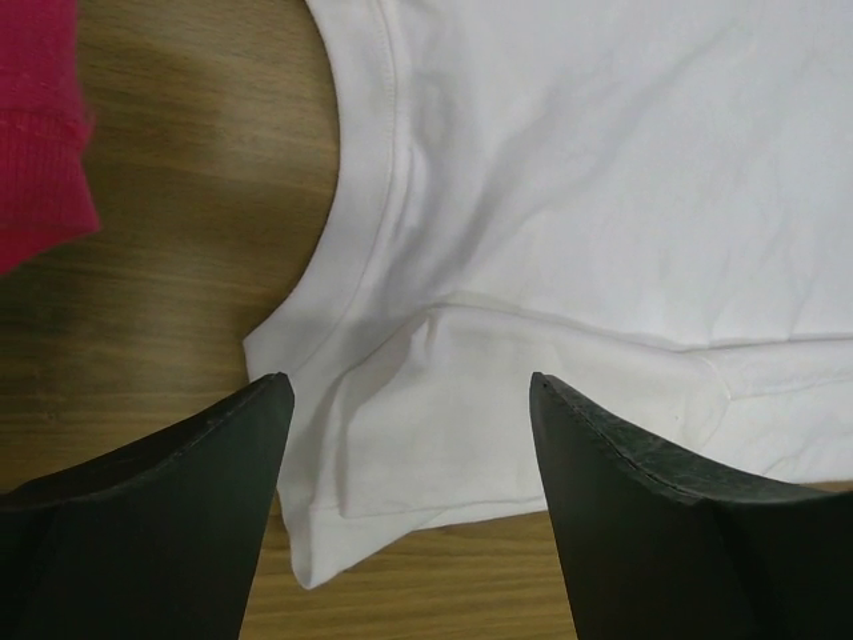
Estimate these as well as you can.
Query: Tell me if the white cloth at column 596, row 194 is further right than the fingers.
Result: yes
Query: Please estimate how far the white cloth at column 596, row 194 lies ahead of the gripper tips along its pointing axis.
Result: around 11 centimeters
